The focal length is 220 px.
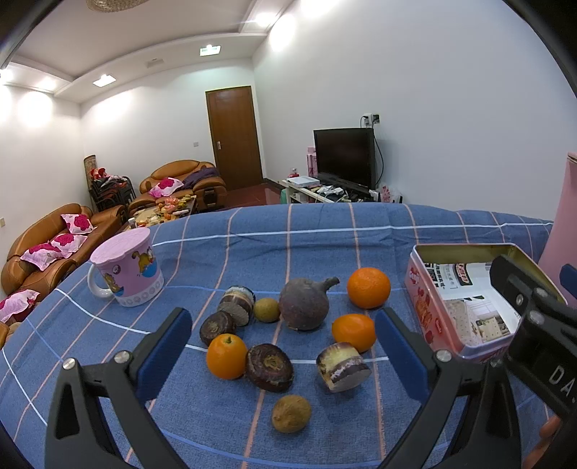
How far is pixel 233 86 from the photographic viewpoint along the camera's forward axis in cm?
335.6

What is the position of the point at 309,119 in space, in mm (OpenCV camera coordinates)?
(309, -1440, 2205)

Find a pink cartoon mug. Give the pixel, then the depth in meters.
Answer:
(126, 272), 0.230 meters

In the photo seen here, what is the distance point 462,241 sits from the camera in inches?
9.50

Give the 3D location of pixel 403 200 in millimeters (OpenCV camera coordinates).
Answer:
(838, -322, 1335)

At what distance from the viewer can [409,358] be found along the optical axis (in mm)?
67

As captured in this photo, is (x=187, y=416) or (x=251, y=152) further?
(x=251, y=152)

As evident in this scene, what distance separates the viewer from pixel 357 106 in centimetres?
145.0

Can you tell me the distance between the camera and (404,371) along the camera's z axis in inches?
2.69

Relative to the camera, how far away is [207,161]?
376.2 cm

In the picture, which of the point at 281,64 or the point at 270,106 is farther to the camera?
the point at 270,106

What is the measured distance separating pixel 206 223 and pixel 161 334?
0.936 ft

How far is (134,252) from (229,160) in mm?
4142

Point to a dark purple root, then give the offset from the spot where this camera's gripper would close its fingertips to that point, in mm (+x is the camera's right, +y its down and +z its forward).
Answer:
(305,303), offset (20, 14, 53)

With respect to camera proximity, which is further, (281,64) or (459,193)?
(281,64)

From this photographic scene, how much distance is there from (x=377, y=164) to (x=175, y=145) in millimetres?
3547

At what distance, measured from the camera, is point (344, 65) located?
4.420 ft

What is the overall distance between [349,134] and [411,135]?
49.1cm

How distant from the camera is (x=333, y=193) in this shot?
1.685 m
